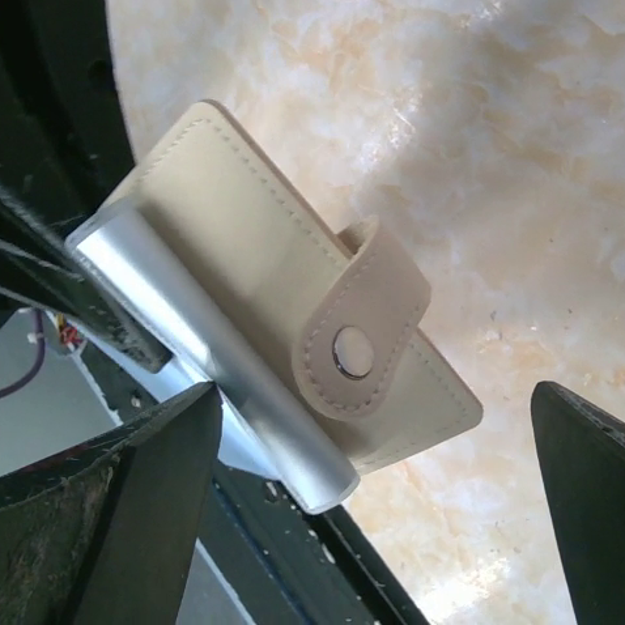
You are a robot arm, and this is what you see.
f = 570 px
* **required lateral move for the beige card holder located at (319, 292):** left
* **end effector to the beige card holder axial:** 0.9 centimetres
